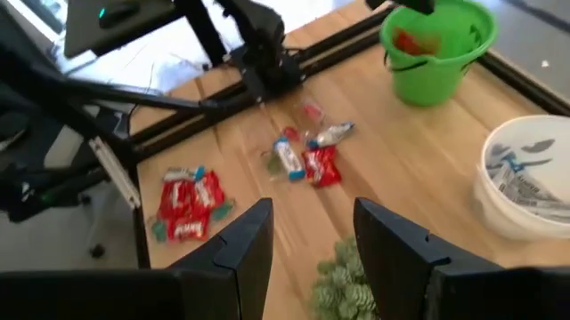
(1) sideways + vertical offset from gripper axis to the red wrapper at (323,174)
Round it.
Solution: right by 5 cm, down by 15 cm
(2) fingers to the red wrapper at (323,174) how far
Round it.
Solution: 40 cm
